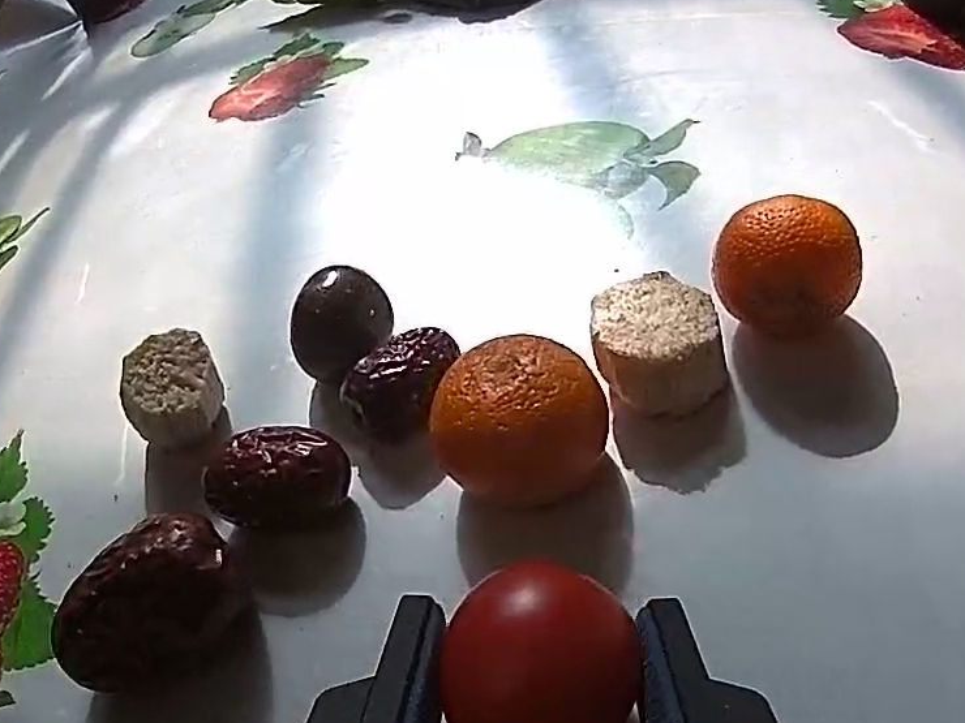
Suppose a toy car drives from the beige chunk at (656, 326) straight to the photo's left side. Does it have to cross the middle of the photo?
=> Yes.
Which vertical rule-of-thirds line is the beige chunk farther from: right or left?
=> Left.
